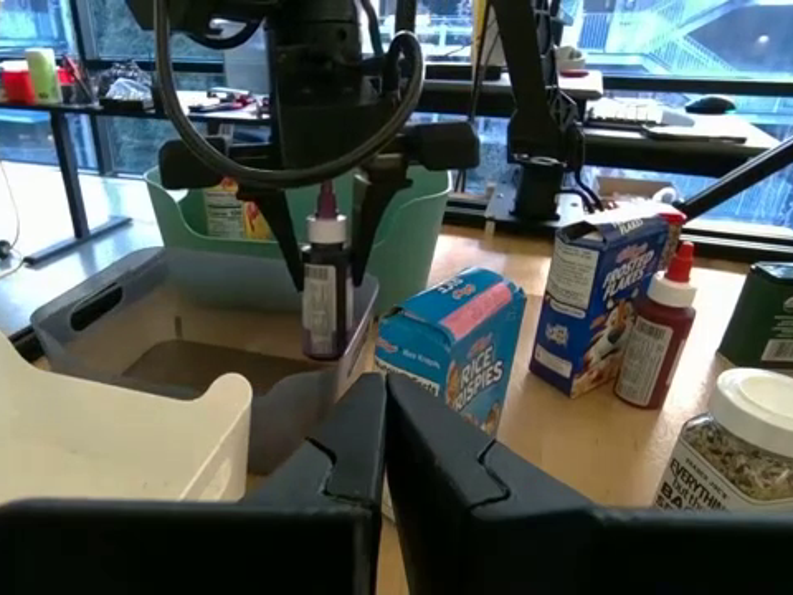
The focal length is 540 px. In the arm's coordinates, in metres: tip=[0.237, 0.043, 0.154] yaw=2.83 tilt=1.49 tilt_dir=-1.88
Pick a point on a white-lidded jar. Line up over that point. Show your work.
White-lidded jar: pixel (757, 448)
Where the gripper would land: below the image
Offset right in the image: about 0.162 m
Offset up in the image: about 0.075 m
Image right, in the arm's axes = (cos(yaw), sin(yaw)) = (cos(2.83), sin(2.83)) = (-0.952, 0.307)
Image up, in the arm's axes = (-sin(yaw), cos(yaw)) = (-0.307, -0.952)
Move = offset right * image right + offset up * image up = 0.162 * (-0.952, 0.307) + 0.075 * (-0.307, -0.952) = (-0.177, -0.022) m
Goal = tip + move = (0.237, 0.043) + (-0.177, -0.022) = (0.060, 0.021) m
Length of the move = sqrt((-0.177)^2 + (-0.022)^2) = 0.178 m
Lined up already (within 0.02 m)? 0.178 >= 0.02, so no
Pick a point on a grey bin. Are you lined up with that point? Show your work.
Grey bin: pixel (184, 316)
Where the gripper would land: below the image
Offset right in the image: about -0.131 m
Offset up in the image: about 0.317 m
Image right, in the arm's axes = (cos(yaw), sin(yaw)) = (cos(2.83), sin(2.83)) = (-0.952, 0.307)
Image up, in the arm's axes = (-sin(yaw), cos(yaw)) = (-0.307, -0.952)
Move = offset right * image right + offset up * image up = -0.131 * (-0.952, 0.307) + 0.317 * (-0.307, -0.952) = (0.027, -0.342) m
Goal = tip + move = (0.237, 0.043) + (0.027, -0.342) = (0.264, -0.299) m
Length of the move = sqrt(0.027^2 + (-0.342)^2) = 0.343 m
Lined up (within 0.02 m)? 0.343 >= 0.02, so no
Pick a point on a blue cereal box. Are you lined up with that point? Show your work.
Blue cereal box: pixel (448, 333)
Where the gripper would land: below the image
Offset right in the image: about 0.041 m
Offset up in the image: about 0.110 m
Image right, in the arm's axes = (cos(yaw), sin(yaw)) = (cos(2.83), sin(2.83)) = (-0.952, 0.307)
Image up, in the arm's axes = (-sin(yaw), cos(yaw)) = (-0.307, -0.952)
Move = offset right * image right + offset up * image up = 0.041 * (-0.952, 0.307) + 0.110 * (-0.307, -0.952) = (-0.073, -0.092) m
Goal = tip + move = (0.237, 0.043) + (-0.073, -0.092) = (0.164, -0.049) m
Length of the move = sqrt((-0.073)^2 + (-0.092)^2) = 0.117 m
Lined up (within 0.02 m)? 0.117 >= 0.02, so no
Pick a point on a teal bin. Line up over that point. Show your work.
Teal bin: pixel (408, 232)
Where the gripper would land: below the image
Offset right in the image: about 0.055 m
Offset up in the image: about 0.332 m
Image right, in the arm's axes = (cos(yaw), sin(yaw)) = (cos(2.83), sin(2.83)) = (-0.952, 0.307)
Image up, in the arm's axes = (-sin(yaw), cos(yaw)) = (-0.307, -0.952)
Move = offset right * image right + offset up * image up = 0.055 * (-0.952, 0.307) + 0.332 * (-0.307, -0.952) = (-0.154, -0.299) m
Goal = tip + move = (0.237, 0.043) + (-0.154, -0.299) = (0.083, -0.256) m
Length of the move = sqrt((-0.154)^2 + (-0.299)^2) = 0.336 m
Lined up already (within 0.02 m)? 0.336 >= 0.02, so no
